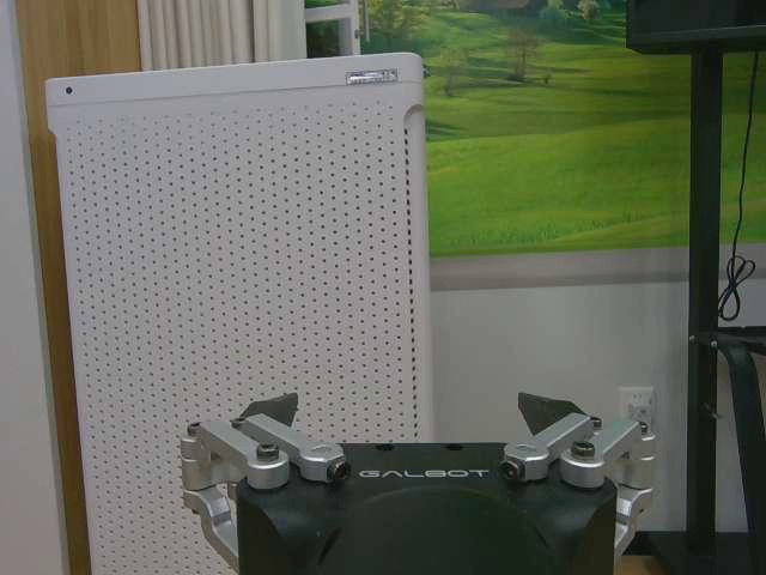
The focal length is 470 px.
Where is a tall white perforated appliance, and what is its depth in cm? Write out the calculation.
Location: (239, 300)
Opposite edges: (72, 331), (429, 304)
Span in the image = √((429 − 72)² + (331 − 304)²) = 358 px
Actual span ≈ 55.2 cm
Depth = focal length × actual span ÷ span in the image = 470 × 55.2 ÷ 358 = 72.5 cm
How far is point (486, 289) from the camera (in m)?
1.191
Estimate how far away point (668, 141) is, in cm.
111.6
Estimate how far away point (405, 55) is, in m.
0.652
